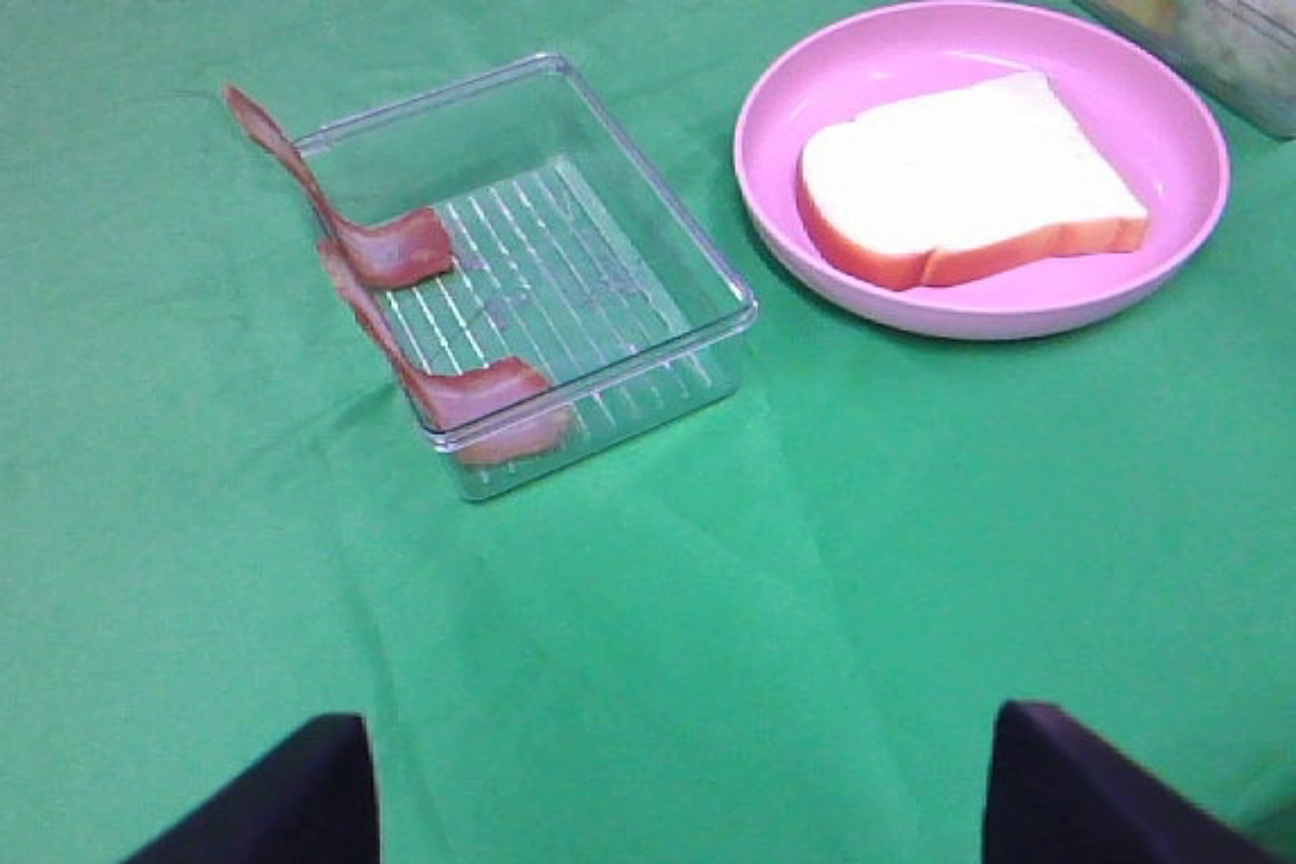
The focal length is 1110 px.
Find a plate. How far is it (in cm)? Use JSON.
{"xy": [1141, 114], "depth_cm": 51.8}
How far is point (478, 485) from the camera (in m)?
0.42
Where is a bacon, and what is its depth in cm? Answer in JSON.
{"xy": [405, 249], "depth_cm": 50.5}
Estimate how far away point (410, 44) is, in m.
0.61
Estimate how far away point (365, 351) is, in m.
0.48
